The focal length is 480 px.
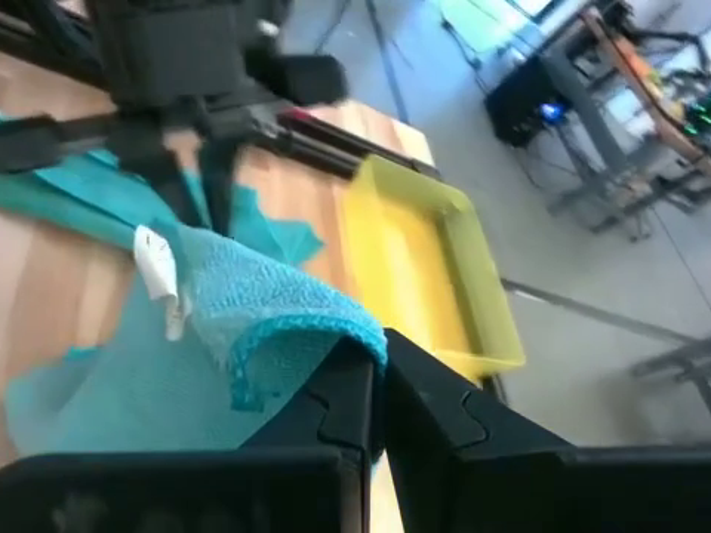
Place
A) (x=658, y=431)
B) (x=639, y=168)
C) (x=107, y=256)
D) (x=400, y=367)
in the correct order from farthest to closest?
(x=639, y=168) → (x=658, y=431) → (x=107, y=256) → (x=400, y=367)

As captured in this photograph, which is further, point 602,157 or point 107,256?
point 602,157

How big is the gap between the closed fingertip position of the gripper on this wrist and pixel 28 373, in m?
0.30

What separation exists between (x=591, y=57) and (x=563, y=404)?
2.62 metres

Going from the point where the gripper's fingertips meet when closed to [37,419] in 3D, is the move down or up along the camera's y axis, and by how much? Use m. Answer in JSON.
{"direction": "down", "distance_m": 0.079}

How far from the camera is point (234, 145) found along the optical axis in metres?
0.26

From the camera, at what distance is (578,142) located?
136.07 inches

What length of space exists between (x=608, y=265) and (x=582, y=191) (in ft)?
1.88

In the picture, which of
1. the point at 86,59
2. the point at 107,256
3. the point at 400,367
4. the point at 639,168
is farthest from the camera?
the point at 639,168

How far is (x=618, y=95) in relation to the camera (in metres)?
3.44

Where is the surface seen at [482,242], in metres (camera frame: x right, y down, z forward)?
(0.168, -0.033, 0.650)

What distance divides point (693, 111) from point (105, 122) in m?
3.75

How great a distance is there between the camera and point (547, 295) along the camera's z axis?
268.5 centimetres

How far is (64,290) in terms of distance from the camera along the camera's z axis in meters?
0.35

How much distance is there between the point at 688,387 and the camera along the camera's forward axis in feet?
10.03

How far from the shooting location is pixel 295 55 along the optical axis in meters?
0.26

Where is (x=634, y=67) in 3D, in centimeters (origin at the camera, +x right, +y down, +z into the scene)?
(174.1, -124.3, 304.7)

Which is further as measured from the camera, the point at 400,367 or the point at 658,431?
the point at 658,431

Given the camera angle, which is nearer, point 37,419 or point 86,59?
point 37,419

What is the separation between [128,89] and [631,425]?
288.4 centimetres

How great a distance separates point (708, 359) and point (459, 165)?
1.72 m

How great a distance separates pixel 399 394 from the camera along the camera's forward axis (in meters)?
0.08

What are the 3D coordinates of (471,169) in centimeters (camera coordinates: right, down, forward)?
(70.0, -58.6, 294.4)

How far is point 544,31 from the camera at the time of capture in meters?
4.64

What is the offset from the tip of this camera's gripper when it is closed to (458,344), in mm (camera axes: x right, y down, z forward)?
(121, 78, 495)

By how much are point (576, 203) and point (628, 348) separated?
3.536 feet

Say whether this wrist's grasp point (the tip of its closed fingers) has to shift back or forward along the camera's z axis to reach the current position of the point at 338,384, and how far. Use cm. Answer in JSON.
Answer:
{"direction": "back", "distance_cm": 3.3}
